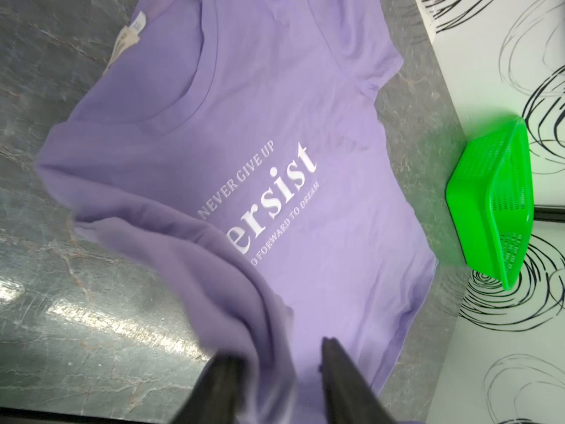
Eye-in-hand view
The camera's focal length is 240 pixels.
the cloth at 214,162 separation from fingertips	190 millimetres
